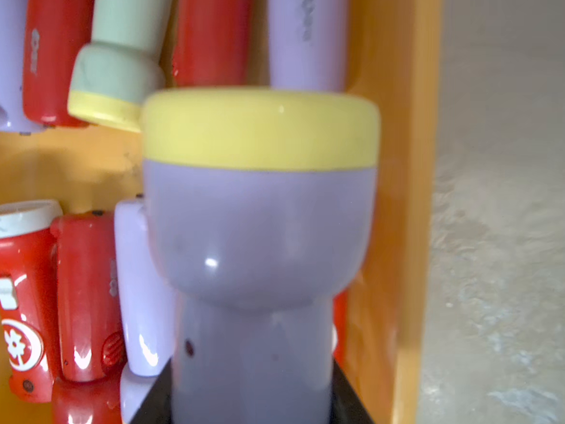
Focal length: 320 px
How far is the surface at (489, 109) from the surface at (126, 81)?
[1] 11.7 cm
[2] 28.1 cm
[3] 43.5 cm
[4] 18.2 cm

4

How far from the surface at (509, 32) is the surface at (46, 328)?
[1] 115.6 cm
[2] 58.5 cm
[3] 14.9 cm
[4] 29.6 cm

4

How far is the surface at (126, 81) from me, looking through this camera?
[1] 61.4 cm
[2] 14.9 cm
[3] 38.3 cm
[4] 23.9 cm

2

